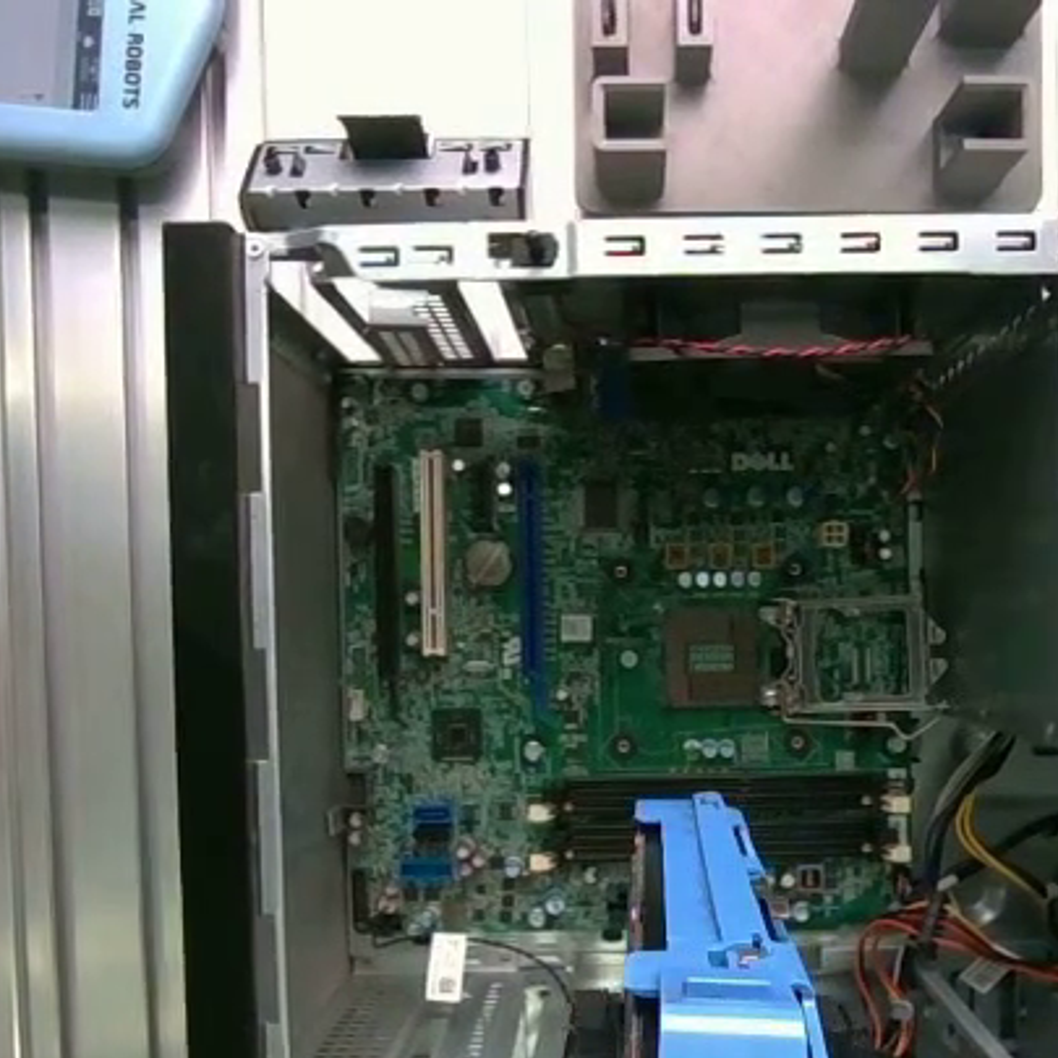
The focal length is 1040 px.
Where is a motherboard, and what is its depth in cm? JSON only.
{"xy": [607, 607], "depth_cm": 44.5}
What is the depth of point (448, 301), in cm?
35.2
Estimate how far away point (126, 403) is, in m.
0.46
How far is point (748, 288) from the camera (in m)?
0.29
